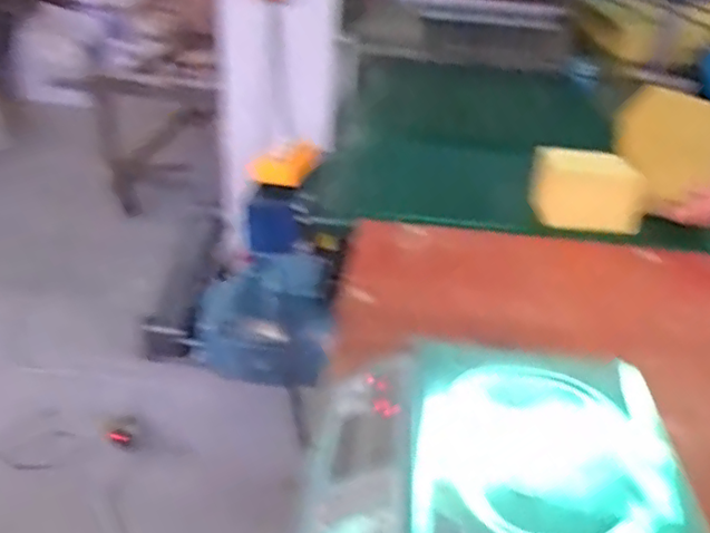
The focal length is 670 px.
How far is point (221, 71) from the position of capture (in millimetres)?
2401

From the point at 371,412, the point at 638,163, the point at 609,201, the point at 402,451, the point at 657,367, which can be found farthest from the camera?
the point at 638,163

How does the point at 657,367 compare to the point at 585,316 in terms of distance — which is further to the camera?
the point at 585,316

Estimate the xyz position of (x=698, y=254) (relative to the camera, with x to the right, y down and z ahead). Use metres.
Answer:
(0.615, -0.021, 1.176)

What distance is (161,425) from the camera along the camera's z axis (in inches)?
71.01

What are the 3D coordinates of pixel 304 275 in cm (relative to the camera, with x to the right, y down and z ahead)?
(-12.5, 2.4, 168.0)

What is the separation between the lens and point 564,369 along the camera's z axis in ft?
2.145

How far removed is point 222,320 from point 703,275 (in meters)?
1.168

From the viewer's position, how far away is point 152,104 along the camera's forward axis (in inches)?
110.11

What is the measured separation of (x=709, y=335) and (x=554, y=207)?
0.374 m

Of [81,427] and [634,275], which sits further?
[81,427]

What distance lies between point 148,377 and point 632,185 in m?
1.318

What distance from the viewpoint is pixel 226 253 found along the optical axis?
2.007 metres

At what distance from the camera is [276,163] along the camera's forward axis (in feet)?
3.894

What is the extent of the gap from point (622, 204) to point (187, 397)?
47.58 inches

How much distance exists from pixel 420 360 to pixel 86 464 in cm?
135.8

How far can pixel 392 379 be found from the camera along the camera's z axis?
0.691 meters

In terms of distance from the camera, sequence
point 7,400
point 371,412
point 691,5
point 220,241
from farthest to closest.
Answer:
point 691,5
point 220,241
point 7,400
point 371,412

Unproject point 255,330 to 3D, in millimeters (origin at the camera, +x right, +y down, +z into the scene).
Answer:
(-254, 165, 1736)

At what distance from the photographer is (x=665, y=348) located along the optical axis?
904mm

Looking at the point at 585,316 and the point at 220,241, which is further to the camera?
the point at 220,241

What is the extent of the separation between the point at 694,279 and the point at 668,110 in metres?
0.381

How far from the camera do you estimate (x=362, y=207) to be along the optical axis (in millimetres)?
1375
